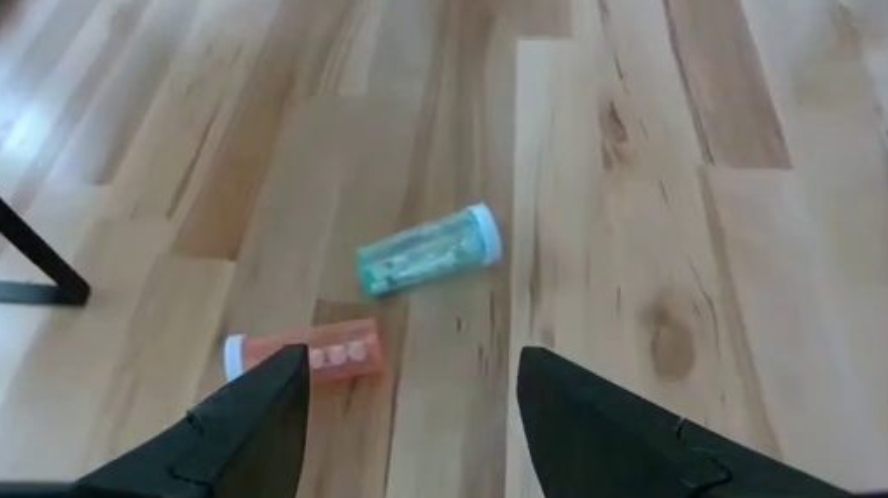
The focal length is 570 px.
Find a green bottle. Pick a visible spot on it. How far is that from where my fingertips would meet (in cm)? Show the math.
Where the fingertips would meet: pixel (425, 374), depth ≈ 11.0 cm
Green bottle: pixel (425, 252), depth ≈ 25.0 cm
Ahead = object depth - fingertip depth = 25.0 - 11.0 = 14.0 cm
Right of the fingertips ≈ 1.3 cm
Down from the fingertips ≈ -2.9 cm
Distance = sqrt(ahead^2 + right^2 + down^2) = sqrt(14.0^2 + 1.3^2 + (-2.9)^2) = 14.4 cm
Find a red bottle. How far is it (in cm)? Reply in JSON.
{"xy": [346, 350], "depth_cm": 23.2}
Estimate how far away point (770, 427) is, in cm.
20.9
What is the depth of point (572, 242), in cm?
26.1
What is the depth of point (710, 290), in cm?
24.1
